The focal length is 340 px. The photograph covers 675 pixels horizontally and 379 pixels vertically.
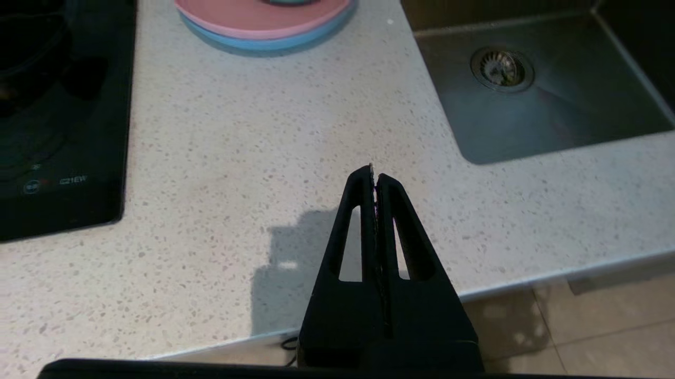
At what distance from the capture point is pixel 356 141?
32.0cm

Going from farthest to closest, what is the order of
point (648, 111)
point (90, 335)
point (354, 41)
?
point (648, 111) > point (354, 41) > point (90, 335)

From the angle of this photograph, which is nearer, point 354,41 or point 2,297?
point 2,297

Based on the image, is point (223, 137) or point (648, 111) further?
point (648, 111)

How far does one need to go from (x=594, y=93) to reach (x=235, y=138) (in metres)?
0.647

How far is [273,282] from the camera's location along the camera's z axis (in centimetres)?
26.2

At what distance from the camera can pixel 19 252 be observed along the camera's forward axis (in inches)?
10.67

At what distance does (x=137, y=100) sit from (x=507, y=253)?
369 mm

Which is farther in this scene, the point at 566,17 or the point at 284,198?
the point at 566,17

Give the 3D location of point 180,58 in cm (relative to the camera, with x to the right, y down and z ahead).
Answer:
(-16.9, -14.3, 36.3)

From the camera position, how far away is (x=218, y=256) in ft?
0.892

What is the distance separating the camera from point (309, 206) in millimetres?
291

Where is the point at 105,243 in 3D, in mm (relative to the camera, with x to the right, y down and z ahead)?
(-189, 42, 275)

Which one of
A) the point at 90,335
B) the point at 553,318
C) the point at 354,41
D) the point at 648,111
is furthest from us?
the point at 553,318

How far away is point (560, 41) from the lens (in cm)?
66.9

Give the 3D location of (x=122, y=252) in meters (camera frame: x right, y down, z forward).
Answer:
(-0.174, 0.048, 0.273)

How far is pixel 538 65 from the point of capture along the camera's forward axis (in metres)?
0.645

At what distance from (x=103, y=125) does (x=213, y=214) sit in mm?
148

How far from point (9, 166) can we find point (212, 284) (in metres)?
0.218

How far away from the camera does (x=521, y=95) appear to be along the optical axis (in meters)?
0.617

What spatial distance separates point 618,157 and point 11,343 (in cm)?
51.1

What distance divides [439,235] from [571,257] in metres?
0.106

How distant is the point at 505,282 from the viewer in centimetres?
26.3
